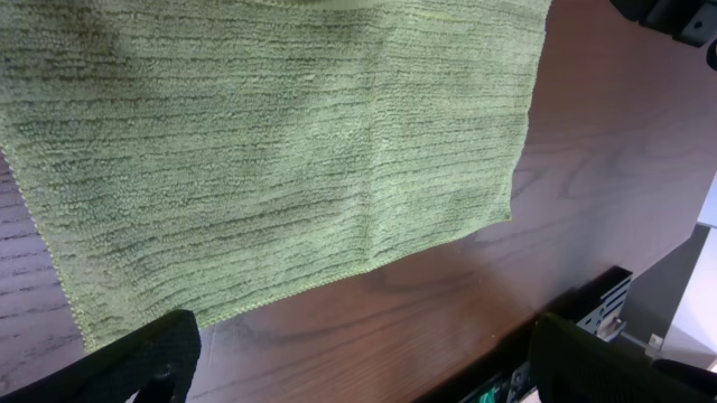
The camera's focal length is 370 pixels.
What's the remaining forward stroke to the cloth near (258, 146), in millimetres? 99 millimetres.
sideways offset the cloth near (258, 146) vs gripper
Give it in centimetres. Left: 4.9 centimetres.
